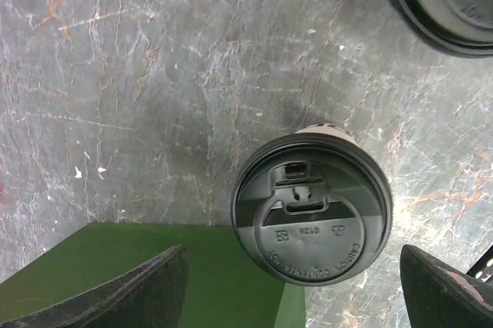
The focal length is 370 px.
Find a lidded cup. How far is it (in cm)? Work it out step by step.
Location: (311, 223)
Edge pixels: (238, 236), (386, 181)
Size in pixels = sqrt((386 - 238)**2 + (236 - 181)**2) = 158 px
Physical size ~ 8.5 cm
Distance from the camera = focal length * physical size / size in pixels = 370 * 8.5 / 158 = 19.9 cm
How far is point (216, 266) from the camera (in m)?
0.278
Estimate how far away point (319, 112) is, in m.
0.287
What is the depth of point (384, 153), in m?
0.293
